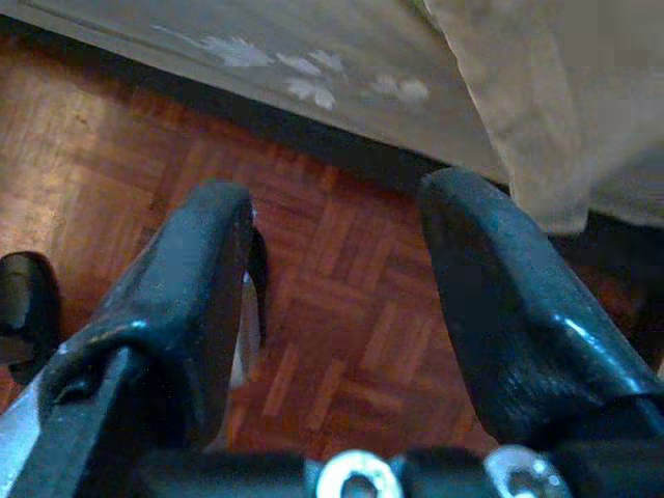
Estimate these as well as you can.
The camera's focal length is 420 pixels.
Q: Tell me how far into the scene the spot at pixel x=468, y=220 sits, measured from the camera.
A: 7.3 centimeters
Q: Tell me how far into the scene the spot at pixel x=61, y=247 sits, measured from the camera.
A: 62.9 centimeters
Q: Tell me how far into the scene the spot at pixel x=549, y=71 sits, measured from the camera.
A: 17.8 centimeters
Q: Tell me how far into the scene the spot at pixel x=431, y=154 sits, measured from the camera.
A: 40.8 centimeters
